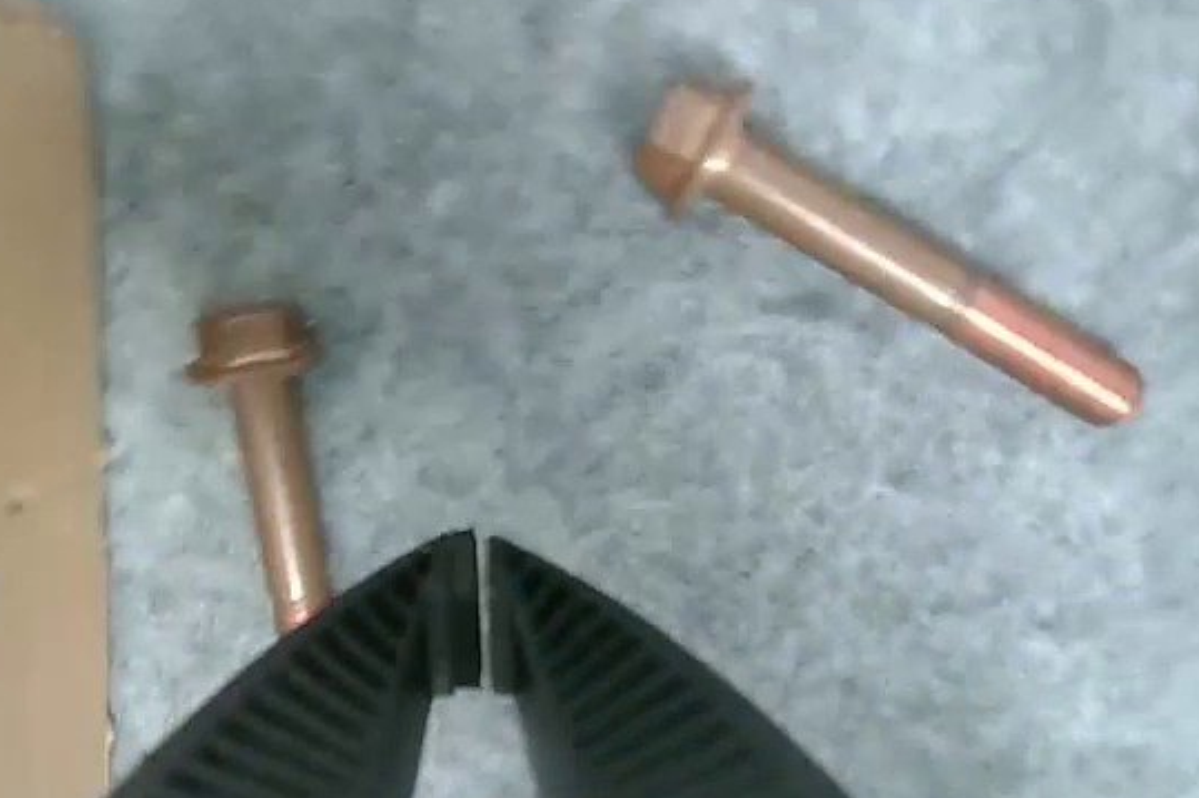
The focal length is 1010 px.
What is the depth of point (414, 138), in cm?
14.0
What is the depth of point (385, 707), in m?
0.095
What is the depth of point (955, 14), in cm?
12.4
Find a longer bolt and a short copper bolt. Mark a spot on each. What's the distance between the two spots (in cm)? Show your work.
Longer bolt: at (882, 252), depth ≈ 12.1 cm
Short copper bolt: at (270, 459), depth ≈ 14.5 cm
Gap in the image plane ≈ 8.3 cm
Depth gap = 14.5 - 12.1 = 2.4 cm
Straight-line distance = sqrt(gap in the image plane^2 + depth gap^2) = sqrt(8.3^2 + 2.4^2) = 8.6 cm
